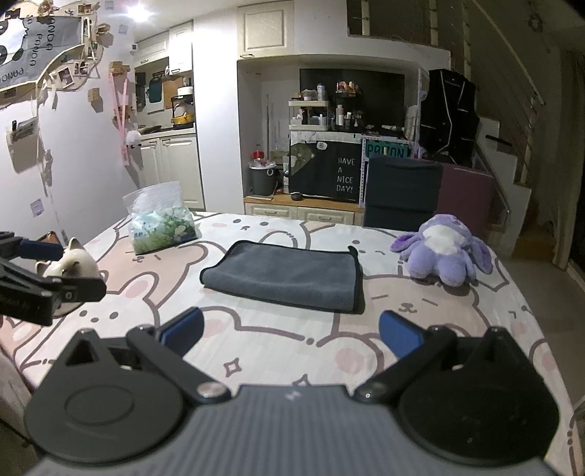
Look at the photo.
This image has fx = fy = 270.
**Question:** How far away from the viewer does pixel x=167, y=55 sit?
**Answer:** 76.4 in.

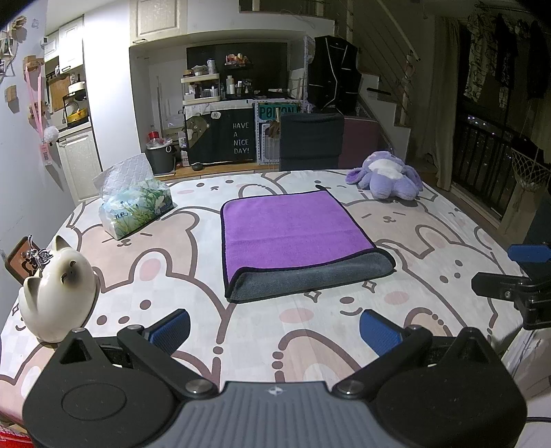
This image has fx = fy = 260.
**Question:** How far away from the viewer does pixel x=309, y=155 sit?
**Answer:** 55.0 in.

